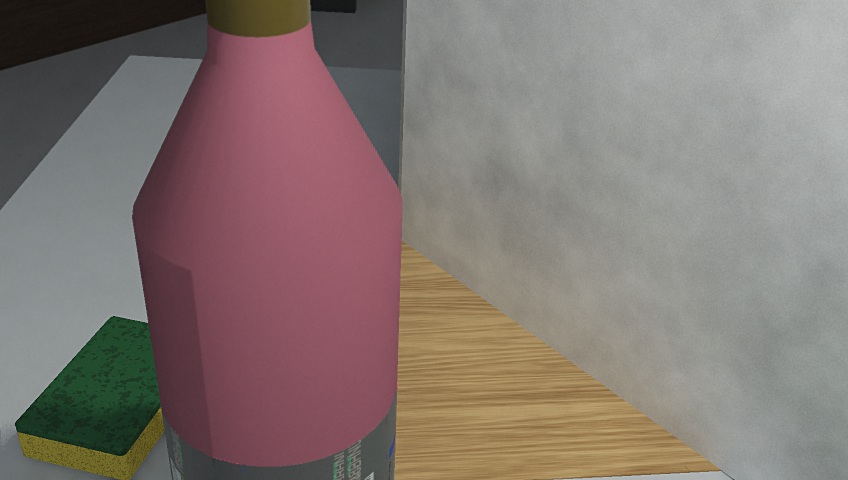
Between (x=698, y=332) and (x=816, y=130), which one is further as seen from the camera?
(x=698, y=332)

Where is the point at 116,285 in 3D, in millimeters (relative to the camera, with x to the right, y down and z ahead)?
(-217, 32, 655)

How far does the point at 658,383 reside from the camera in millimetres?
545

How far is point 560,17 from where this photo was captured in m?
0.513

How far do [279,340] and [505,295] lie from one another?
14.35 inches

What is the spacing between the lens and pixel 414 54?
2.060ft

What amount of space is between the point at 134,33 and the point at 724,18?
10.173 feet

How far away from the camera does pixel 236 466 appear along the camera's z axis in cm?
31.4

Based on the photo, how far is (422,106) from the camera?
0.640 meters

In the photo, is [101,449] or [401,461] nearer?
[101,449]

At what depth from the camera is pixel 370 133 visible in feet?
2.854

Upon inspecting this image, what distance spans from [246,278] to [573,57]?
301 millimetres

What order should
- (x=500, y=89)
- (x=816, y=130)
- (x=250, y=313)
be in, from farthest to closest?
(x=500, y=89)
(x=816, y=130)
(x=250, y=313)

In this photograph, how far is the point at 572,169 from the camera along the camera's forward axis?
1.786 ft

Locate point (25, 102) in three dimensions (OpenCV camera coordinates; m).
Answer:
(-1.178, -0.407, 2.748)

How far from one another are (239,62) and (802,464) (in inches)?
14.54

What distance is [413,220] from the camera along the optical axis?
694mm
